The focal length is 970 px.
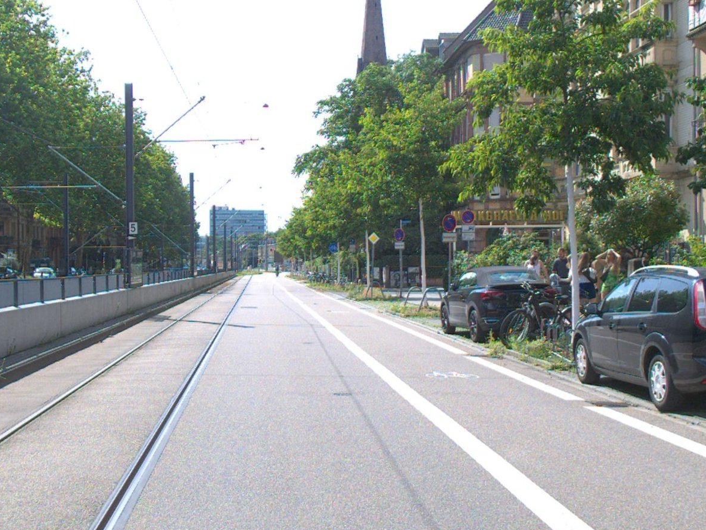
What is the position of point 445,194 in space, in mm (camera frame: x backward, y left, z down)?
(-32780, -3078, -2252)

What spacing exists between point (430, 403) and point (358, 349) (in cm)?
750

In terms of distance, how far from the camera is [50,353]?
624 inches

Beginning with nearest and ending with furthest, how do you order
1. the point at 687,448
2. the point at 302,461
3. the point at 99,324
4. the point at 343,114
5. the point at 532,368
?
the point at 302,461, the point at 687,448, the point at 532,368, the point at 99,324, the point at 343,114

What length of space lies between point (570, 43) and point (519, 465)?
34.9 feet

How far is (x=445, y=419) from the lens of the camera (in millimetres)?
10079

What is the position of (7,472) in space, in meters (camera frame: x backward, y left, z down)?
(-7.29, 2.67, 1.52)

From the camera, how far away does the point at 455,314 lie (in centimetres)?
2246

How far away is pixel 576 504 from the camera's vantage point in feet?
21.3

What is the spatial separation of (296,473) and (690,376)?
5.07 metres

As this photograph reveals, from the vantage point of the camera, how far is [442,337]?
22251 mm

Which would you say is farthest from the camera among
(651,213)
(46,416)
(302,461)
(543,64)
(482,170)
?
(651,213)

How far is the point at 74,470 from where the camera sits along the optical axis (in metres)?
7.22

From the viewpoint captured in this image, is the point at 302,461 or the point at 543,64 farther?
the point at 543,64

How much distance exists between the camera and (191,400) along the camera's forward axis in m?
11.1

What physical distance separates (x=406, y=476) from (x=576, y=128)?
36.1 feet

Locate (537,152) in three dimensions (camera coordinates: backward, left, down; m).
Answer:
(-16.37, -3.05, -1.78)

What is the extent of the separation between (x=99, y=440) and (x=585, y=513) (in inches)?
170

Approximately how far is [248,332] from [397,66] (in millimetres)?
54365

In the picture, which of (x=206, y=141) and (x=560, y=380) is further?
(x=206, y=141)

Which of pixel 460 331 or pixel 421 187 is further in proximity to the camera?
pixel 421 187

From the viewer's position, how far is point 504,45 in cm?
1638

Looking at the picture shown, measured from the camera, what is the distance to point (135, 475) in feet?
23.6
